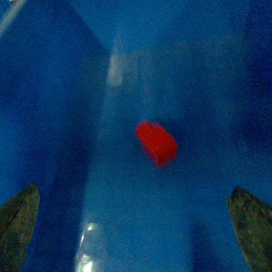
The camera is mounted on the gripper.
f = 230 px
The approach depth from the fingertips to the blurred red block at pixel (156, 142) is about 172 millimetres.
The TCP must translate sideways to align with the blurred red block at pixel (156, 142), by 44 millimetres to the right.
